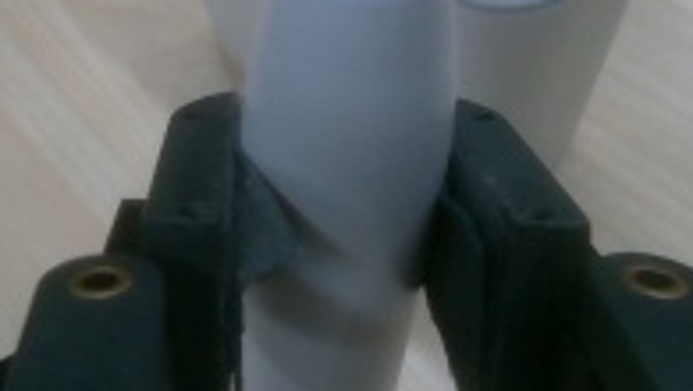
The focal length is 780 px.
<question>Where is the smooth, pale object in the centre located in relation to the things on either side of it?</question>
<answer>It is between the two dark jaws of the gripper.</answer>
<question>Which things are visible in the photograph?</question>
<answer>Gripper jaws, smooth pale rounded objects, and a light wood-grain surface.</answer>
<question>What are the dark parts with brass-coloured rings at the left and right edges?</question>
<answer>They are parts of the gripper.</answer>
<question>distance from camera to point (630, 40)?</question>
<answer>312 mm</answer>
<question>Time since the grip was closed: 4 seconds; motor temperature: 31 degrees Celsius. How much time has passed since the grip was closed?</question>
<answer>It has been 4 seconds since the grip was closed.</answer>
